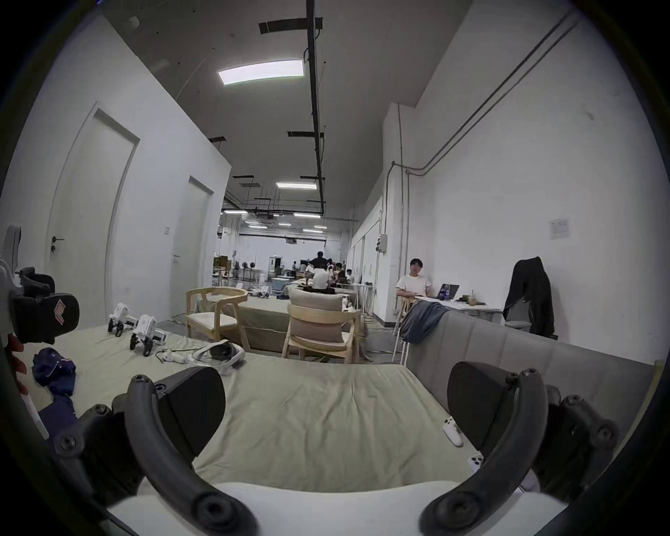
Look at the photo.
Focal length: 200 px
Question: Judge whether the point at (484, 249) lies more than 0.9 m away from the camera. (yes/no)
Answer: Yes.

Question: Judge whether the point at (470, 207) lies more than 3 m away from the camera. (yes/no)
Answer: No.

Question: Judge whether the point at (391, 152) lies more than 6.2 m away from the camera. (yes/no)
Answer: No.

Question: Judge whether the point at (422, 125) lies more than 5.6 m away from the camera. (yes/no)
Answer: No.

